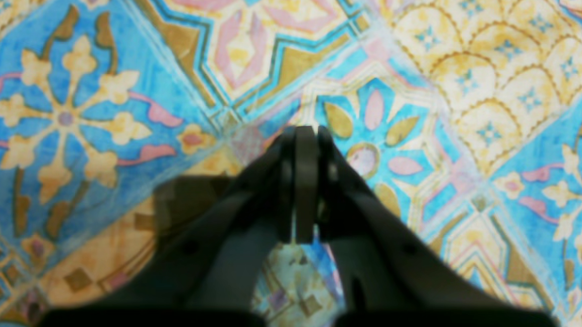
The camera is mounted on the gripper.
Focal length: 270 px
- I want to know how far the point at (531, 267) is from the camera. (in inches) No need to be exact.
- 5 inches
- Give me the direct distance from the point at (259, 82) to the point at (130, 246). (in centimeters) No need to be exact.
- 9 centimeters
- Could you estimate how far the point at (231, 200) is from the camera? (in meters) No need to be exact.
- 0.08 meters
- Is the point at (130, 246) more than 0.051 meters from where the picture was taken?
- yes
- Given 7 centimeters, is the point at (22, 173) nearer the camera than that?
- no
